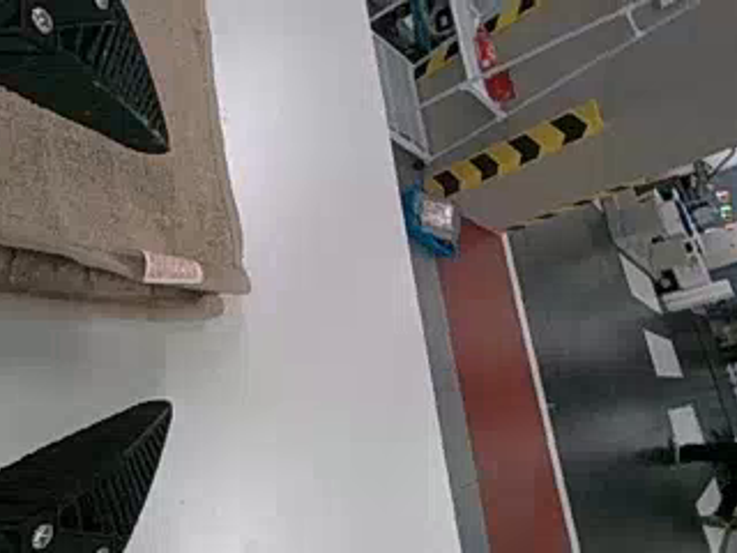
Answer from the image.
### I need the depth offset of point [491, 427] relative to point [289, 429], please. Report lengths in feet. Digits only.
6.9

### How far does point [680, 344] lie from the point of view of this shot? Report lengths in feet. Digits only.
26.0

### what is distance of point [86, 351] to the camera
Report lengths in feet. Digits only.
0.7

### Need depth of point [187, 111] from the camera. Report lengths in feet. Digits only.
1.0

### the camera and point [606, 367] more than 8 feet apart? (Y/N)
Y

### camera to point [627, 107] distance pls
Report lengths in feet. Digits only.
6.2

